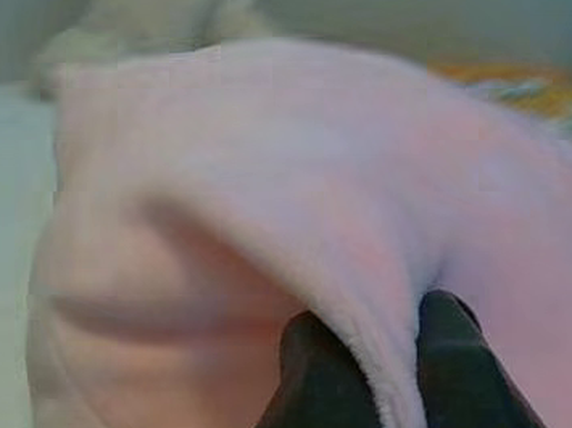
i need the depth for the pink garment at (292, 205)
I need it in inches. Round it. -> 4
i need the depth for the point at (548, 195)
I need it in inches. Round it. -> 6
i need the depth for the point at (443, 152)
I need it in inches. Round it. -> 5
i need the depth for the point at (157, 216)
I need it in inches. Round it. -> 4
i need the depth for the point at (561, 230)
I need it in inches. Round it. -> 5
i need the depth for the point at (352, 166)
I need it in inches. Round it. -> 4
